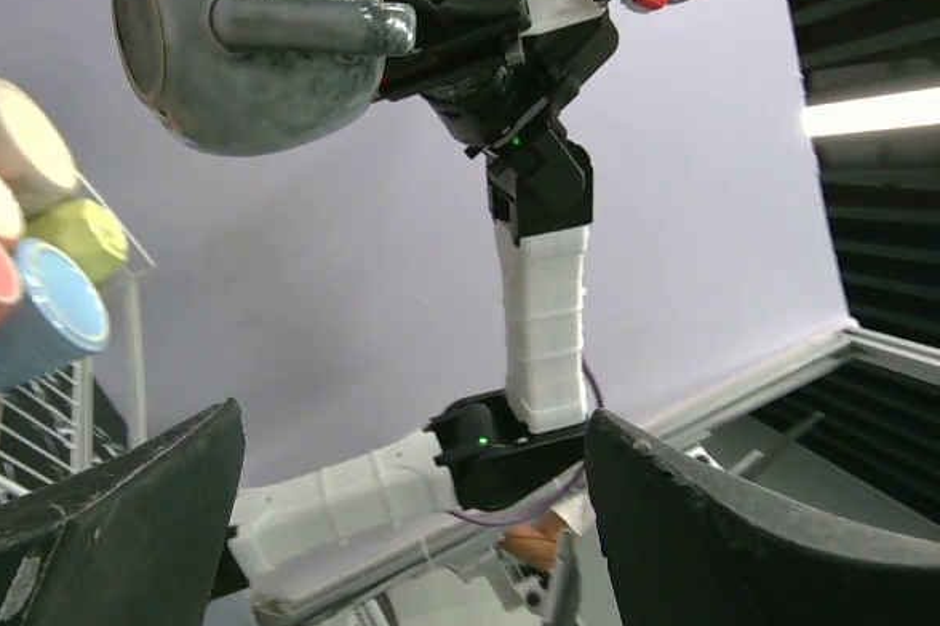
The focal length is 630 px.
1. If objects in the photo were listed from top to bottom, which of the mug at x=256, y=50 or the blue cup would come earlier?
the mug
2. If a pan meant to centre the mug went the right way but far too far, which edge of the view would the mug drift toward, right or left?
right
3. If the gripper moved sideways into the mug, which side of the gripper, right or left, would trail behind the contact, as the camera sees it?
right
4. If the two were slid sideways, each keeping its distance from the camera, until they overlapped in the picture, which of the blue cup or the mug would be partly hidden?
the blue cup
5. If depth is the z coordinate along the optical axis, pointing away from the lens, is the depth of the blue cup higher than that of the mug?
yes
6. If paint floods the photo upward from the bottom, does the mug stay clear of it longer than the blue cup?
yes
